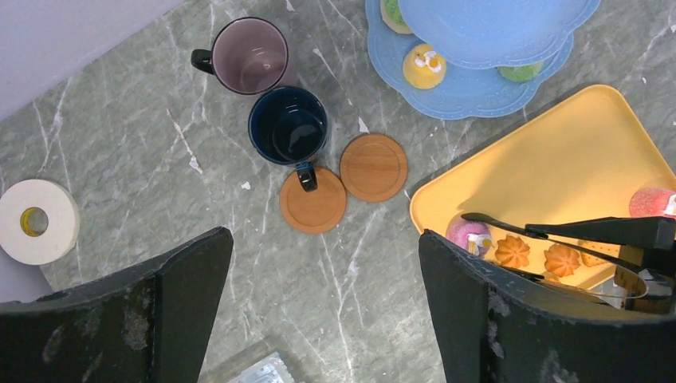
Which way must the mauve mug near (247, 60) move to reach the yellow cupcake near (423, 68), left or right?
right

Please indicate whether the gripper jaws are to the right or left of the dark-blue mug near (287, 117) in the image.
right

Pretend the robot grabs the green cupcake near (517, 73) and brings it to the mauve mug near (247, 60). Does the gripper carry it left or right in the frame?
left

